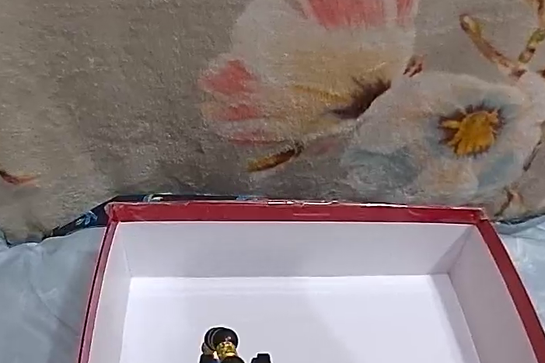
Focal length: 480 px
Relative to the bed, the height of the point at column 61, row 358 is 0.0cm.
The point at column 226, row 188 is 5.9cm above the bed.
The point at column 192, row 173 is 7.7cm above the bed.
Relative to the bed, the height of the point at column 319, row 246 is 6.4cm.
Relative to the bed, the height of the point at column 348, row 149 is 11.3cm.
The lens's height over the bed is 33.8cm.
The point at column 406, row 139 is 13.2cm above the bed.
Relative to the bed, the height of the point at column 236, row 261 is 4.4cm.
